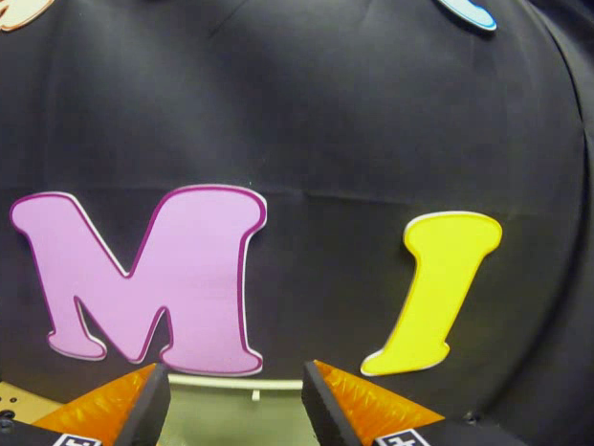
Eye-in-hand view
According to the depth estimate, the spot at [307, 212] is 32.9 cm from the camera.
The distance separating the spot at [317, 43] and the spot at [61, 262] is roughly 44.2 cm.
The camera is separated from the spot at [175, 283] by 33.2 cm.
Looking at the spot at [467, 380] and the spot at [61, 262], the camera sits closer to the spot at [61, 262].
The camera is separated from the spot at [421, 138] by 33.0 cm.
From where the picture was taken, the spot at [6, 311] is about 31.4 cm away.
